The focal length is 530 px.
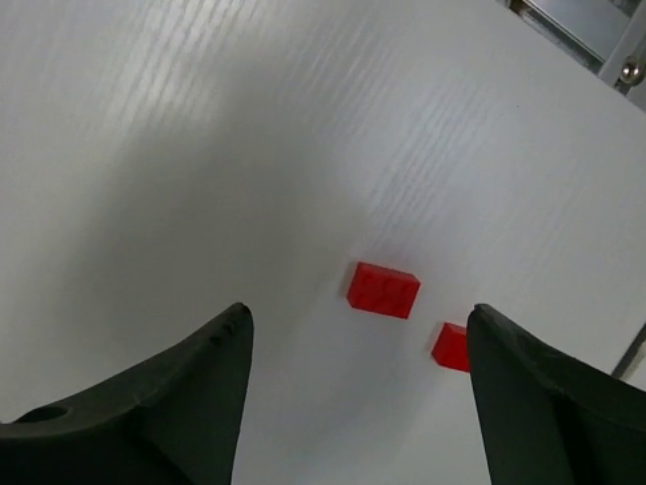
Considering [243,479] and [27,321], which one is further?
[243,479]

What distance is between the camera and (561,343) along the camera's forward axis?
0.746 ft

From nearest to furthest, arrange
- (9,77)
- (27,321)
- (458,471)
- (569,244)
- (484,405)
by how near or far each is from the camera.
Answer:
1. (484,405)
2. (9,77)
3. (27,321)
4. (569,244)
5. (458,471)

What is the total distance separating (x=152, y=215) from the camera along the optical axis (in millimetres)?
182

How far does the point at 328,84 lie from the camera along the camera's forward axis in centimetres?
17.8

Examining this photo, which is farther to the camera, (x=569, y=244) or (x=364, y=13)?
(x=569, y=244)

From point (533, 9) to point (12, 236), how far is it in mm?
202

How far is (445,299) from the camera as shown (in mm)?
210

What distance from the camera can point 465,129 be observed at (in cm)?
19.0

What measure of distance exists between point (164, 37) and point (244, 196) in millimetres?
56

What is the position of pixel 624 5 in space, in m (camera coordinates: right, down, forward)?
(0.124, -0.097, 0.203)

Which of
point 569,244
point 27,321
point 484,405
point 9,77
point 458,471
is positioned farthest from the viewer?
point 458,471

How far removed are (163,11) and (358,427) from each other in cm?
17.3

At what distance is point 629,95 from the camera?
213mm

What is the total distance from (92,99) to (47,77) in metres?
0.014

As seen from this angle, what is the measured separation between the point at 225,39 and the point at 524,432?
142 mm

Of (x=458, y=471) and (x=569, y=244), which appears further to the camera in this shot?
(x=458, y=471)

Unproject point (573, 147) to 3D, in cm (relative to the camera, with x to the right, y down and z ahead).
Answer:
(9.9, -3.8, 20.0)

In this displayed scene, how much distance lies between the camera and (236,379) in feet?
0.426

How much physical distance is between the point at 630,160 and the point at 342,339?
0.456ft

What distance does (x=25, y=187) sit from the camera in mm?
173

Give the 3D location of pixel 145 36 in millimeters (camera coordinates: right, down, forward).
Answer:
(-55, -64, 165)

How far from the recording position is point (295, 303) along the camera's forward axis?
0.200 m
